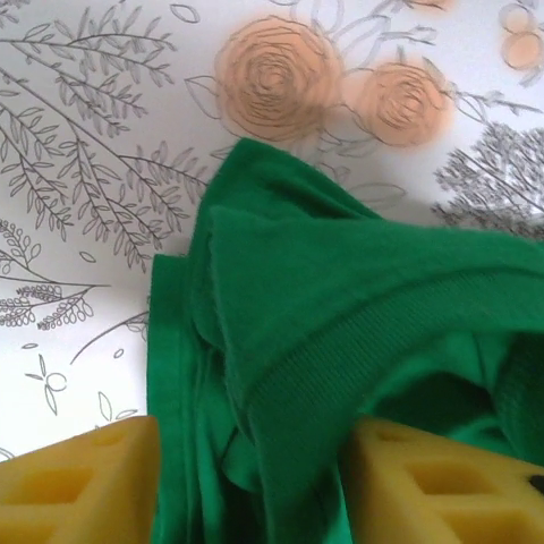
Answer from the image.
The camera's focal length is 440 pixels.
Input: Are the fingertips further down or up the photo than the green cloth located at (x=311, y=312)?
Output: down
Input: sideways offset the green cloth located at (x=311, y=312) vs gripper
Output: 0.011 m right
